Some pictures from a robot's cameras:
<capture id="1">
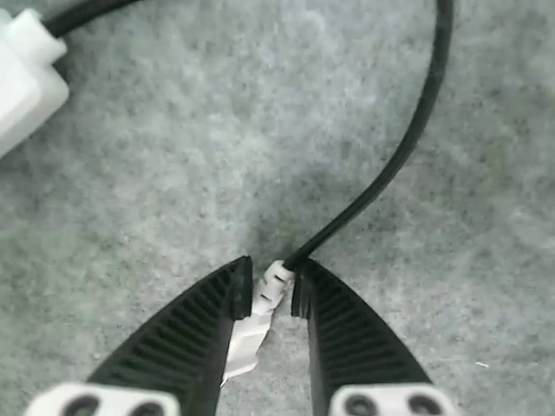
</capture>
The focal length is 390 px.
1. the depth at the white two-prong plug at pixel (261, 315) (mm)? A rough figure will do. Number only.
126
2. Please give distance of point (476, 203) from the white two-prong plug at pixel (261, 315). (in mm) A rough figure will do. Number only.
74
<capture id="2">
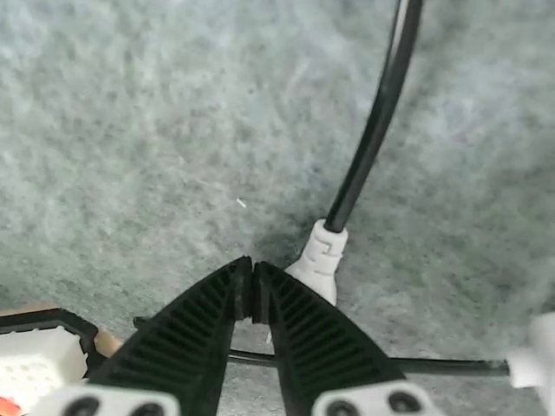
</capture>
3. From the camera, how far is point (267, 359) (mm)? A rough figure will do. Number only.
151
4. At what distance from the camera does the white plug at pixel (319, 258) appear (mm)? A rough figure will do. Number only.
112
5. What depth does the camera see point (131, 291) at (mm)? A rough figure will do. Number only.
146
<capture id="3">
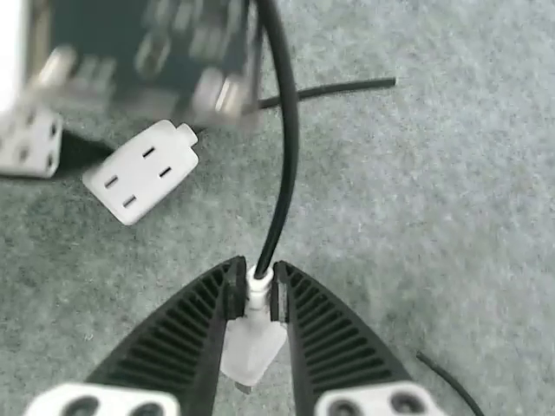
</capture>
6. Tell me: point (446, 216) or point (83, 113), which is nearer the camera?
point (83, 113)
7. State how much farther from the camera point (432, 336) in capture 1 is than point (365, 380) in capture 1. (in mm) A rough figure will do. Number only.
52
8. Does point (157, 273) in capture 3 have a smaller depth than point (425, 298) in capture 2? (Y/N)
N
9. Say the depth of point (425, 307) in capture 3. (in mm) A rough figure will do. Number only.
240
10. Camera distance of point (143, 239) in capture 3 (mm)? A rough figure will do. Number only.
205
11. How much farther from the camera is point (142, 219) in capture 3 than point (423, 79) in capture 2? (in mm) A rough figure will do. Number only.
122
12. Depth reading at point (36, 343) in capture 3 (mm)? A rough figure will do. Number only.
190
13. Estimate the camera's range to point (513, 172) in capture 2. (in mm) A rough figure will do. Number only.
91
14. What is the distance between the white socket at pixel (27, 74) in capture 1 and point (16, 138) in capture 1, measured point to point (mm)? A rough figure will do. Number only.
19
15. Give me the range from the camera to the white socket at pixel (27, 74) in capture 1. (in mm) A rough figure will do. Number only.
91
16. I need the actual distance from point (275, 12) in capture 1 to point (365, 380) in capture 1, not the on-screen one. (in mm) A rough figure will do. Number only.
89
